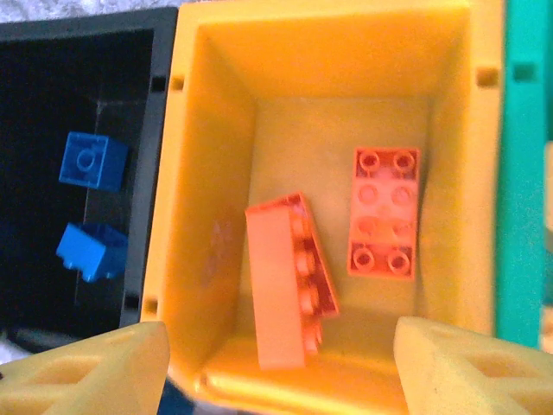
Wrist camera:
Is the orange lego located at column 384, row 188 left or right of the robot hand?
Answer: right
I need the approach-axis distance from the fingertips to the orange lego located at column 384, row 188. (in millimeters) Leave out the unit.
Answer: 88
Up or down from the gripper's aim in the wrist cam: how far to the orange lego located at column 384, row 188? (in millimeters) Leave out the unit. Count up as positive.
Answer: 8
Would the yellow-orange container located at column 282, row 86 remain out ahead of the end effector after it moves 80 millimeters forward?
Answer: yes
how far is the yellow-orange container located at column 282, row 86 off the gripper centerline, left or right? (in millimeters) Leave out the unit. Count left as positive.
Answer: -2
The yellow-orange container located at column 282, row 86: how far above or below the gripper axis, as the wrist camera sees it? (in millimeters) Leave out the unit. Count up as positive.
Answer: 54
